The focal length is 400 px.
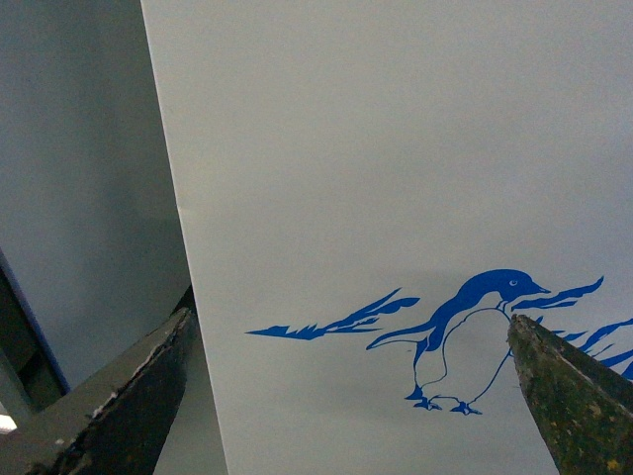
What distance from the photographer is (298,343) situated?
0.864 ft

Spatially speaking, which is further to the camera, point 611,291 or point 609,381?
point 611,291

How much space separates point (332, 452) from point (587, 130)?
28.7 cm

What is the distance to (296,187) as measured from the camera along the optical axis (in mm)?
204

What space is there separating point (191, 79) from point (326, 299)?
0.456 feet

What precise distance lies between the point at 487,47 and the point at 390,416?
0.804 feet

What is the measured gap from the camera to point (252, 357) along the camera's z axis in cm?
27.8

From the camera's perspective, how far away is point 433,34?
0.163 m

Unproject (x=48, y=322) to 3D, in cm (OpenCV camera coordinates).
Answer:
(-31.0, 9.1, 45.3)

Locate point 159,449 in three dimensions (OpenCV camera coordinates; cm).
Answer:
(-3.4, 4.5, 8.5)

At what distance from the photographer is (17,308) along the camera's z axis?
1.348 ft

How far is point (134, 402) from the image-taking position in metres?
0.073

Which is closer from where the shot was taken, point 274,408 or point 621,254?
point 621,254

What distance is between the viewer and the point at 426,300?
23.0 centimetres

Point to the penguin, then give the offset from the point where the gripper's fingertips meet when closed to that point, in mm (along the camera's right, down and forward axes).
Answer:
(465, 336), offset (83, 36, 140)

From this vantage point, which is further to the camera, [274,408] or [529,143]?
[274,408]

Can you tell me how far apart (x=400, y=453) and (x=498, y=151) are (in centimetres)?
24.6

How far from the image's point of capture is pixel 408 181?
19.7 centimetres
